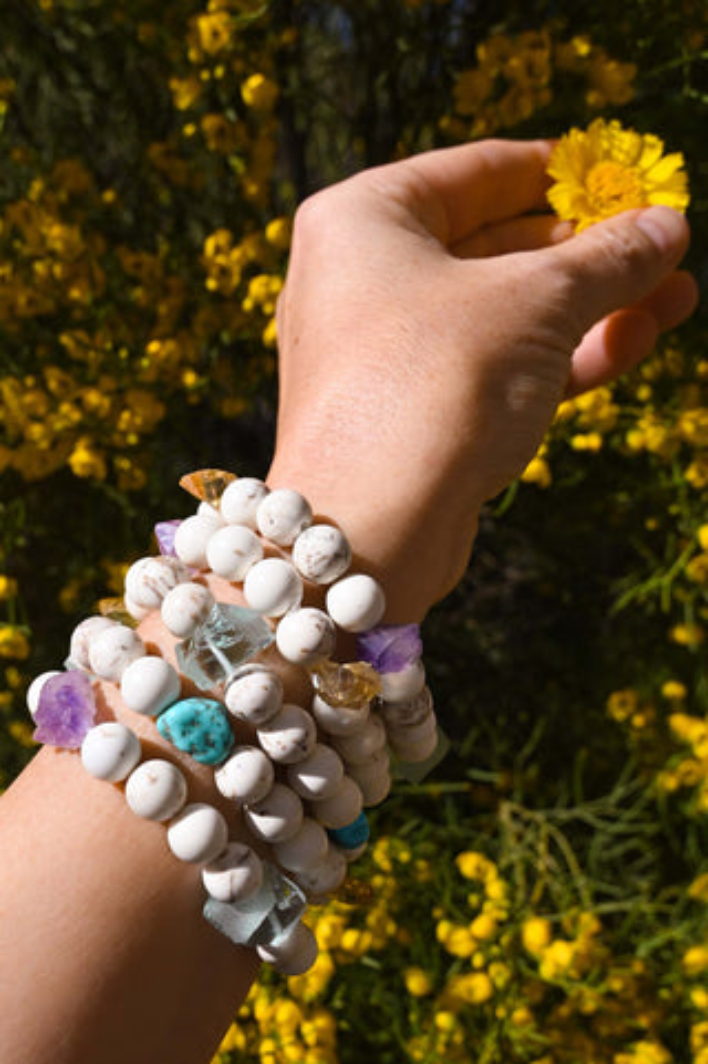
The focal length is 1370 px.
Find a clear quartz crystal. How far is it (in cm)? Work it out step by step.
Pixel: (259, 912)
Edge pixels: (215, 927), (304, 894)
Span in pixels = √((304 − 215)² + (927 − 894)²) = 95 px
Actual span ≈ 1.7 cm
Distance from the camera = focal length × actual span ÷ span in pixels = 1370 × 1.7 ÷ 95 = 24.5 cm
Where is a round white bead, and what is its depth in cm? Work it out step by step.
Pixel: (275, 815)
Edge pixels: (253, 832), (297, 797)
Span in pixels = √((297 − 253)² + (832 − 797)²) = 56 px
Actual span ≈ 1.0 cm
Distance from the camera = focal length × actual span ÷ span in pixels = 1370 × 1.0 ÷ 56 = 24.5 cm
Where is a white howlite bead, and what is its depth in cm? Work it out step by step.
Pixel: (149, 686)
Edge pixels: (122, 697), (175, 671)
Span in pixels = √((175 − 122)² + (697 − 671)²) = 59 px
Actual span ≈ 1.1 cm
Distance from the camera = focal length × actual span ÷ span in pixels = 1370 × 1.1 ÷ 59 = 25.5 cm
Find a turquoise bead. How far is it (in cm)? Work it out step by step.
Pixel: (198, 728)
Edge pixels: (167, 711), (228, 748)
Span in pixels = √((228 − 167)² + (748 − 711)²) = 71 px
Actual span ≈ 1.3 cm
Distance from the camera = focal length × actual span ÷ span in pixels = 1370 × 1.3 ÷ 71 = 25.1 cm
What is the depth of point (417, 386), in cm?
30.6
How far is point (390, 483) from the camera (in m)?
0.291
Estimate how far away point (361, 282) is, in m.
0.330
